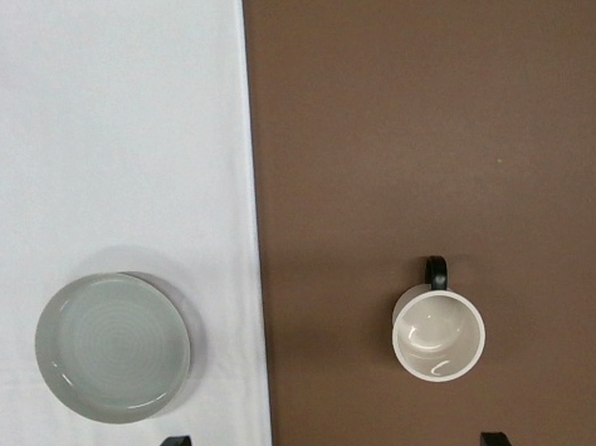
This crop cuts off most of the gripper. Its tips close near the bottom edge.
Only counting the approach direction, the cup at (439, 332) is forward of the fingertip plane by 40.5 cm.
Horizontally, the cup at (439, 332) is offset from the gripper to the right.
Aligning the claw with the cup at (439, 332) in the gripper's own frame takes 9.7 cm to the right and 6.6 cm down.
